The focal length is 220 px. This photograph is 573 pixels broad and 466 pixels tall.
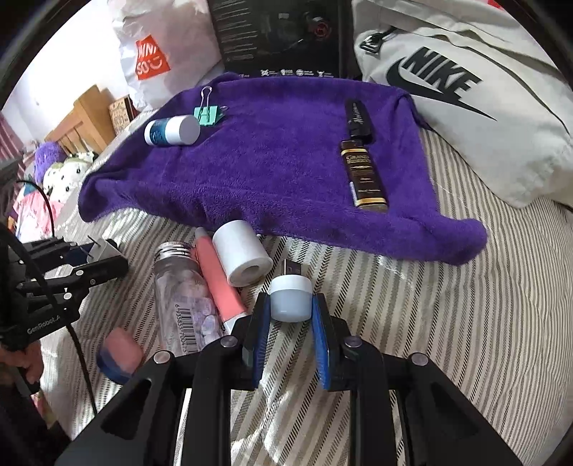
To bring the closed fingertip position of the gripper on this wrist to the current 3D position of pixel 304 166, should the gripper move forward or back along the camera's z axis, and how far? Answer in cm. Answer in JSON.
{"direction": "forward", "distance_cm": 5.1}

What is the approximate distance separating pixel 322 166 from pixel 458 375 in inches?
7.51

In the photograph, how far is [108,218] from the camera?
19.6 cm

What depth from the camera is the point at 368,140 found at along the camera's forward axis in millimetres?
185

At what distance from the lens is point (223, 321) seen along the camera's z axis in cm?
11.9

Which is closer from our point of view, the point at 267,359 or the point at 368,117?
the point at 267,359

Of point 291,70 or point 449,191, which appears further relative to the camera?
point 291,70

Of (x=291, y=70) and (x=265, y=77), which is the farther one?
(x=291, y=70)

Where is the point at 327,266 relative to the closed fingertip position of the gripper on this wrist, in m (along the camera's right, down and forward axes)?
(0.022, -0.022, 0.011)

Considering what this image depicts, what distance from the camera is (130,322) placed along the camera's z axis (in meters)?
0.132

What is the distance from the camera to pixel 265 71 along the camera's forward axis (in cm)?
29.4

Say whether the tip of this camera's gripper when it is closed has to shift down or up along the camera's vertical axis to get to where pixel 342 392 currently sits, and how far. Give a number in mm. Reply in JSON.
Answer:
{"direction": "down", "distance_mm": 48}

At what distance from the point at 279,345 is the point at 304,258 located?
58 millimetres

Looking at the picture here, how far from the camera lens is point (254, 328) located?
8.5 cm

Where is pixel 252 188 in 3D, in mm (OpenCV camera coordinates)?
(-32, -45, 175)

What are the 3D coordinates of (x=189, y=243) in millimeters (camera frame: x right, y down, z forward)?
(-80, 0, 161)

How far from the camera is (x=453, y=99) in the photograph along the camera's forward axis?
13.9 centimetres

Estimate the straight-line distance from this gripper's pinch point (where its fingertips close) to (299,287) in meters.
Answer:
0.023

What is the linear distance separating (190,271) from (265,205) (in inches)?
2.50

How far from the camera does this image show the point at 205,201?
13.7cm

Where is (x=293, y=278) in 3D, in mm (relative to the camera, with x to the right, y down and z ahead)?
(1, 18, 113)

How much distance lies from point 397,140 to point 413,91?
9.1cm

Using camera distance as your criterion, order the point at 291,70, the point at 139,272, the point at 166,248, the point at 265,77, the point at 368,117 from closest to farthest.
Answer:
the point at 166,248 < the point at 139,272 < the point at 368,117 < the point at 265,77 < the point at 291,70

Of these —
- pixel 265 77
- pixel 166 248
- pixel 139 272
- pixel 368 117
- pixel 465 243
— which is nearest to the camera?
pixel 465 243

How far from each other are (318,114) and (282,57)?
16.5 centimetres

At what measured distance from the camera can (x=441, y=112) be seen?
0.534ft

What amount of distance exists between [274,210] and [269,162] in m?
0.084
